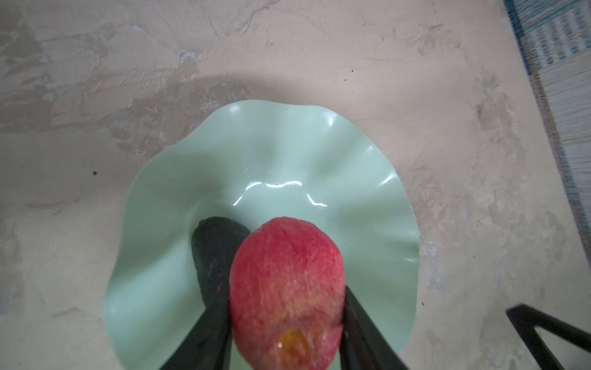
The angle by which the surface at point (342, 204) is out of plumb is 29 degrees.
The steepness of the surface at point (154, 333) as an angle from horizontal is 48 degrees.
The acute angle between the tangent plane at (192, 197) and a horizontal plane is 48 degrees.
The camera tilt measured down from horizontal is 71 degrees.
